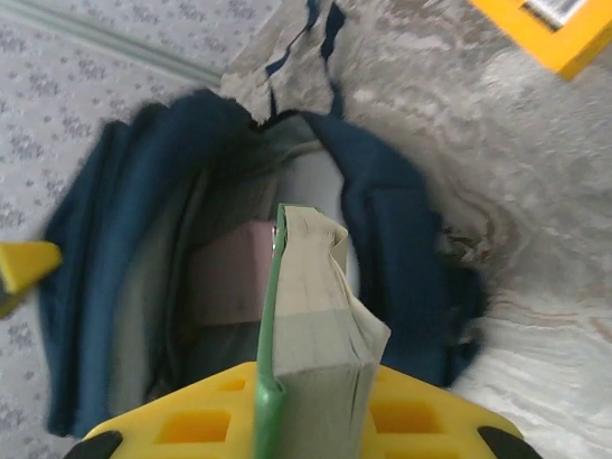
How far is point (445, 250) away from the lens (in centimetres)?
29.3

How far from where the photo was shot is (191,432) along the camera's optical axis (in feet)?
0.240

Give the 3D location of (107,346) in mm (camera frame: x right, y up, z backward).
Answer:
(-117, -69, -255)

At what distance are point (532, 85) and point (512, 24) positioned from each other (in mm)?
39

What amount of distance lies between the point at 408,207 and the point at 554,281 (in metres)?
0.083

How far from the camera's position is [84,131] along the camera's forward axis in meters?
0.743

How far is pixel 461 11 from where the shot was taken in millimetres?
322

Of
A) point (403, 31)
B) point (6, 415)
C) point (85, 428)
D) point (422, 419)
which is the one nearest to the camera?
point (422, 419)

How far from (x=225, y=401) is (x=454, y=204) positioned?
252 mm

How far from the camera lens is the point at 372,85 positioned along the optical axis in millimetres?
402

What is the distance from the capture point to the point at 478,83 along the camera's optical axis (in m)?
0.296

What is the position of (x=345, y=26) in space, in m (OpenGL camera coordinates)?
(0.042, 0.220, -0.464)

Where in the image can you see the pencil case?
[232,272]

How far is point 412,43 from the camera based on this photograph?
1.191ft

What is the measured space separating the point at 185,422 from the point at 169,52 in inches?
34.37

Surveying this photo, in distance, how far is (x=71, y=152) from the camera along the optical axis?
2.380 ft

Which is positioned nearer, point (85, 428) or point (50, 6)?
point (85, 428)

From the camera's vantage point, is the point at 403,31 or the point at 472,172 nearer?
the point at 472,172
